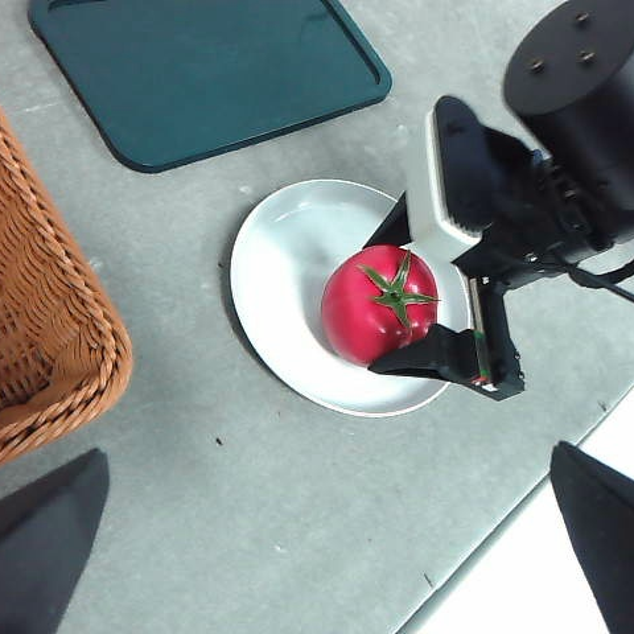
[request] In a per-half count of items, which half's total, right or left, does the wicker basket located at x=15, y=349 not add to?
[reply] right
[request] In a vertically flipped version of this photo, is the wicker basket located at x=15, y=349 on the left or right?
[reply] left
